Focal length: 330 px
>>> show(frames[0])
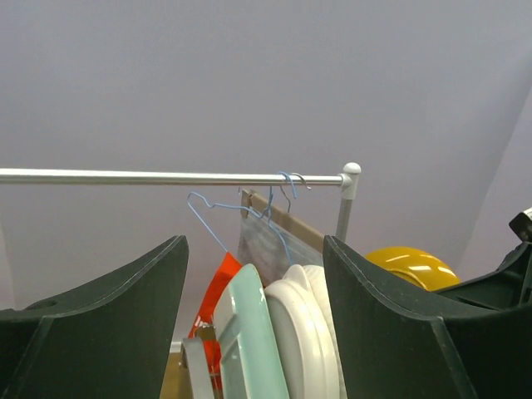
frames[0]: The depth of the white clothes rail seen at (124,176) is 43.4 centimetres.
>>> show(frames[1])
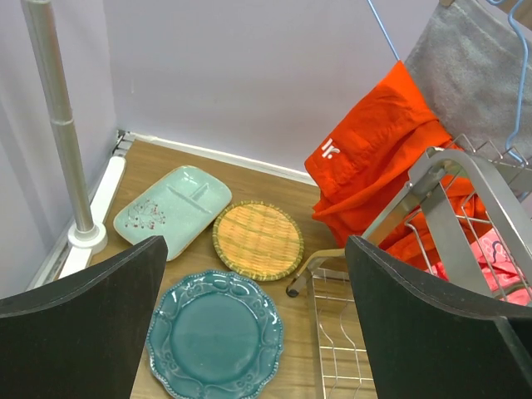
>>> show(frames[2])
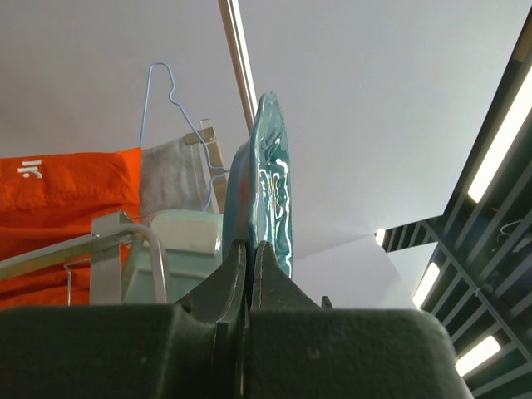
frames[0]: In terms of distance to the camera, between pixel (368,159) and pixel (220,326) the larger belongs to pixel (368,159).
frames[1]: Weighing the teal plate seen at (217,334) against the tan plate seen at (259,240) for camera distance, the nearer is the teal plate.
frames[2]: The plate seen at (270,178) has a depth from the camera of 16.7 centimetres.
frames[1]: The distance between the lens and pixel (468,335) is 6.0 centimetres.
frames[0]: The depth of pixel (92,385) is 7.3 centimetres.
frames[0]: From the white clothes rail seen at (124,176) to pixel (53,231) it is 39.6 centimetres.
